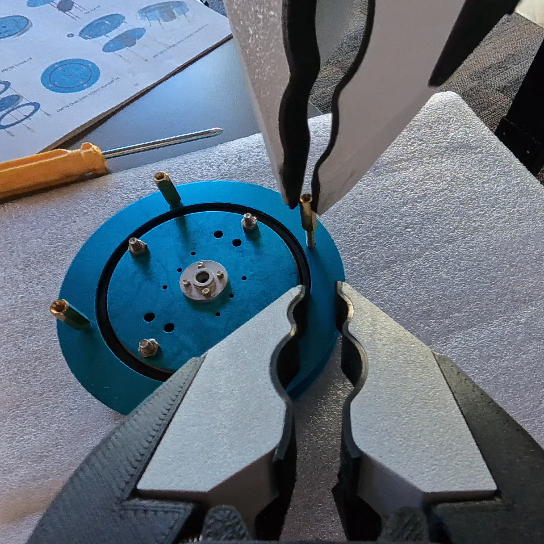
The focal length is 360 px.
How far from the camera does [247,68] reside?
0.118 metres

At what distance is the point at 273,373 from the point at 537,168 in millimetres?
631

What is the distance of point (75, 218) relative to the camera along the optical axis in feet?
0.745

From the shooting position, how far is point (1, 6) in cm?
35.9

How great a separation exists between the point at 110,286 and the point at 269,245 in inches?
2.72

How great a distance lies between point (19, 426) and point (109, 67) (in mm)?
259

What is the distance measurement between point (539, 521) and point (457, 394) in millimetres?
29

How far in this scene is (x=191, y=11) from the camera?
345 millimetres

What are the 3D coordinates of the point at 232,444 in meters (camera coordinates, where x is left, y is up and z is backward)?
(0.007, -0.035, -0.070)

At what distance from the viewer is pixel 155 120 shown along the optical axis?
0.900ft

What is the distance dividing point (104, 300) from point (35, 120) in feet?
0.595

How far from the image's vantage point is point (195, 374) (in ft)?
0.300

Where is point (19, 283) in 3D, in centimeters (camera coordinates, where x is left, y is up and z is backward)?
(12.6, -0.9, -20.7)

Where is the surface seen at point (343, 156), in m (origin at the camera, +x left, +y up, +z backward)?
(-0.024, 0.035, -0.117)

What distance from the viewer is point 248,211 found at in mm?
185

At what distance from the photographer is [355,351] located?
0.315ft

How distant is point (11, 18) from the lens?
1.147ft

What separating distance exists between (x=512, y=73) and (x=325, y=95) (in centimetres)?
75.0
